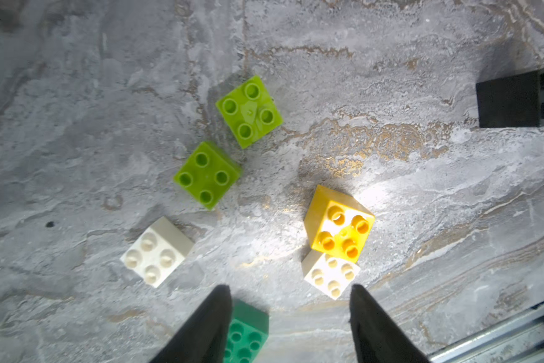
Is the miss distance between the gripper's straight path and the yellow brick @ (337, 221) at most 5 cm? (yes/no) yes
The location of the white brick @ (162, 247): how do I move the lime brick @ (248, 109) there, using the camera's left/right, up/down and forward/back? left 6.3 cm, down 8.5 cm and forward 1.5 cm
gripper goes 8 cm forward, fingertips past the yellow brick @ (337, 221)? (yes/no) yes
